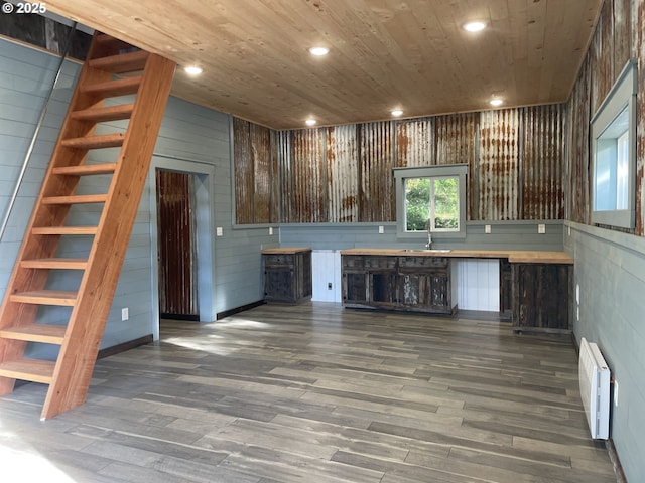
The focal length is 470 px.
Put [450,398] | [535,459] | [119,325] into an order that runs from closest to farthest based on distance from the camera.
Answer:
[535,459], [450,398], [119,325]

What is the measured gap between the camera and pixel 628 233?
7.78ft

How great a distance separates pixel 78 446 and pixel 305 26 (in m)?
3.36

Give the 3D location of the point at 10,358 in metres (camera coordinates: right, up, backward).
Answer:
(-2.49, -0.94, -3.71)

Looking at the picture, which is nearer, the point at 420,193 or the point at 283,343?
the point at 283,343

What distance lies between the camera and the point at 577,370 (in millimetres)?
4098

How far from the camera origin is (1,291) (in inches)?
149

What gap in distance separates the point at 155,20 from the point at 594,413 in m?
3.98

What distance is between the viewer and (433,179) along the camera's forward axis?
23.3 ft

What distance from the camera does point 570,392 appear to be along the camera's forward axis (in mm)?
3566

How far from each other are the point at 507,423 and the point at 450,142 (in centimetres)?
476

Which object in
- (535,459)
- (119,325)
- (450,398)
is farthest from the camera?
(119,325)

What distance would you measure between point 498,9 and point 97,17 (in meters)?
3.00

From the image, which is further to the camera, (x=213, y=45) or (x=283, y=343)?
(x=283, y=343)

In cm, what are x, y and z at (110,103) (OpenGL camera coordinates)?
(-224, 146, -491)

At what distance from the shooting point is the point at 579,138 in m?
4.70

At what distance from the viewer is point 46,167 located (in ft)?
13.5

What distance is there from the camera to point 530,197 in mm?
6535

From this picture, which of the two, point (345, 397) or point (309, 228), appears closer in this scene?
point (345, 397)

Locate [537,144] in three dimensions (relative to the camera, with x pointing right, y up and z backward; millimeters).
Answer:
(2989, 1351, -6473)

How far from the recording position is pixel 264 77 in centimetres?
504

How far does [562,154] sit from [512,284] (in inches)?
80.1

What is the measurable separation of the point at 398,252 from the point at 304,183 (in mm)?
2225
